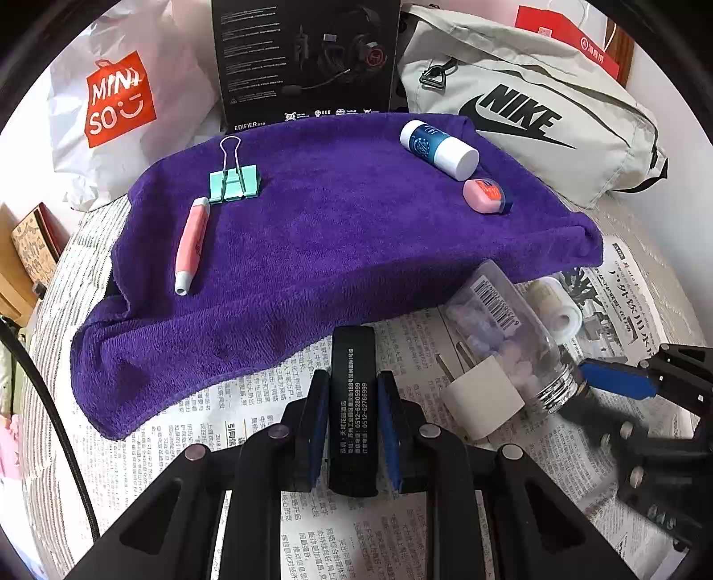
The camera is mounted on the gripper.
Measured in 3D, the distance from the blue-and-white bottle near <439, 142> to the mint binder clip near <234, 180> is 7.1 inches.
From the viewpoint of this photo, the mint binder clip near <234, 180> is 7.4 inches away.
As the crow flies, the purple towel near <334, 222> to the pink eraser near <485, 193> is 4.8 inches.
